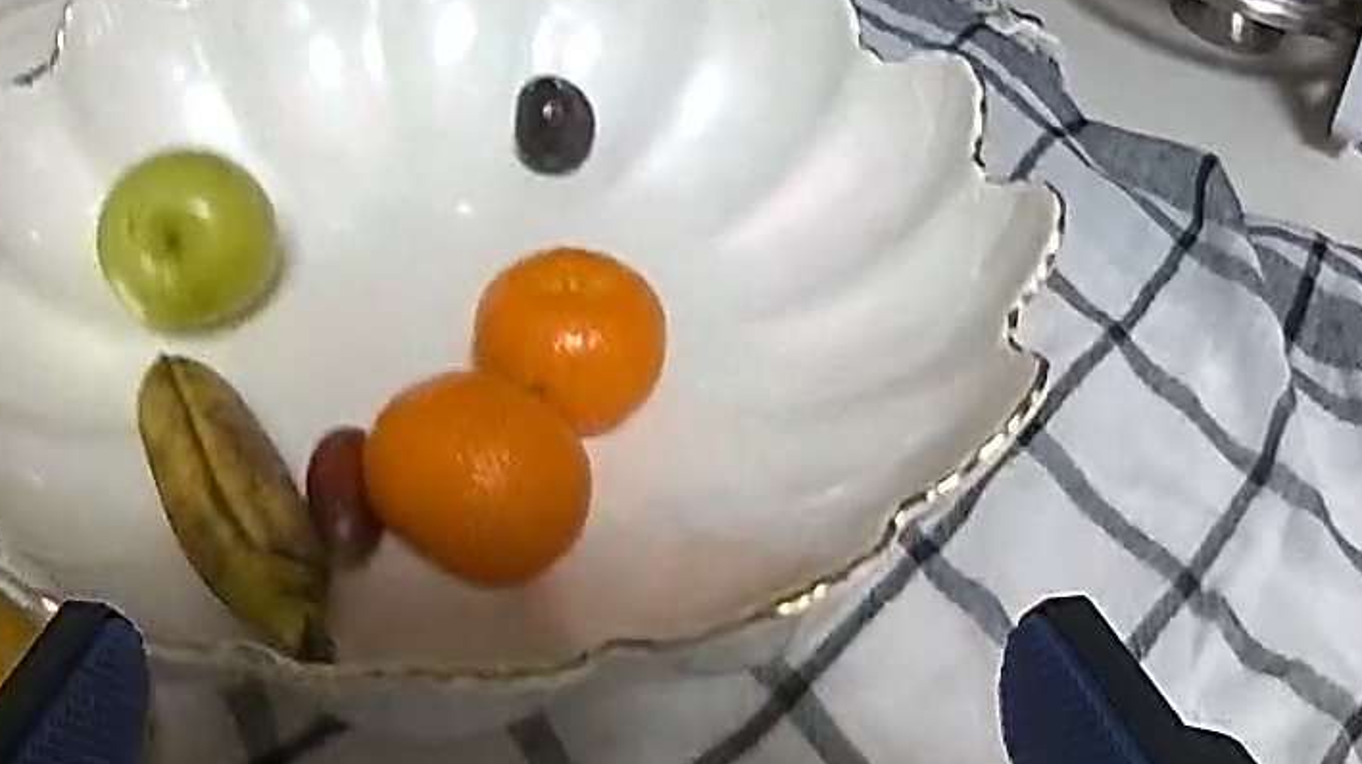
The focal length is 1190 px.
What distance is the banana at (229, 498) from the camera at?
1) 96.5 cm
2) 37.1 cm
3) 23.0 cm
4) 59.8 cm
3) 23.0 cm

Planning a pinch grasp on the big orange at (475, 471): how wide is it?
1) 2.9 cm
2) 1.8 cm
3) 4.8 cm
3) 4.8 cm

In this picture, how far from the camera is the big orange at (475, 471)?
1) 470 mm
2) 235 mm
2) 235 mm

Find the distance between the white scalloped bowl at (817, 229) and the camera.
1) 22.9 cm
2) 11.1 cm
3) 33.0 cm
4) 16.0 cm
3) 33.0 cm

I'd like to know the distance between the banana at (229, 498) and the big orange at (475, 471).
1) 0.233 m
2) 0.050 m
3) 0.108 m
2) 0.050 m

